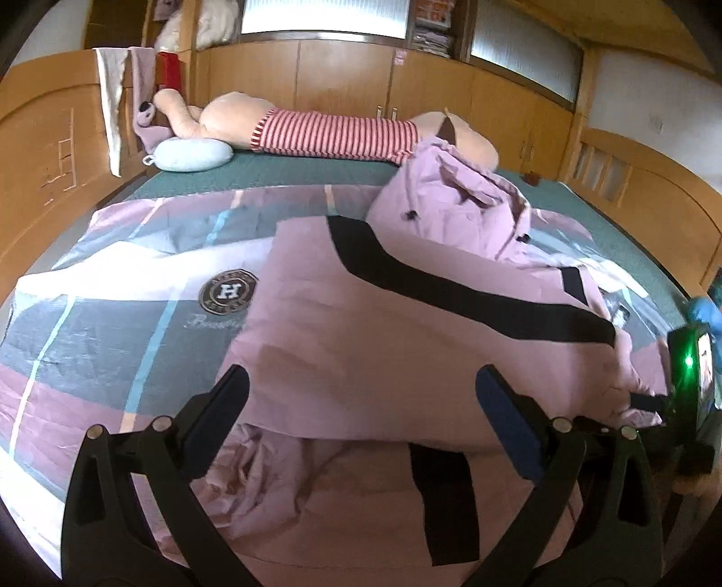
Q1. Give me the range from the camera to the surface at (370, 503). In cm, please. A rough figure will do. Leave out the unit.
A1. 13

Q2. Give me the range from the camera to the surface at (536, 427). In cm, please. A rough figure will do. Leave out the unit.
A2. 6

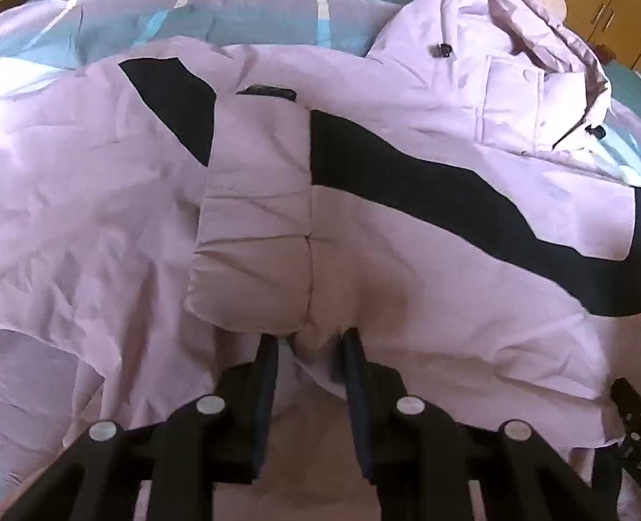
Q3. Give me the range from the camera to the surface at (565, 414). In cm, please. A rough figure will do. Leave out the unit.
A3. 15

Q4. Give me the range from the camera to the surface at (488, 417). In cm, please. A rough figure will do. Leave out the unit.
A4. 14

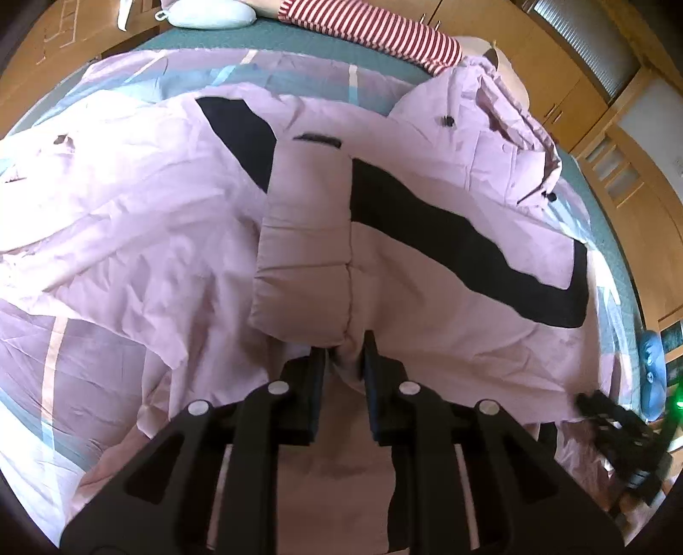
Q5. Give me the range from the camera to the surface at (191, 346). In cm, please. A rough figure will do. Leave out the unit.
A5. 10

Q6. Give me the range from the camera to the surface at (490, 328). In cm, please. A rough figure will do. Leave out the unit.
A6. 16

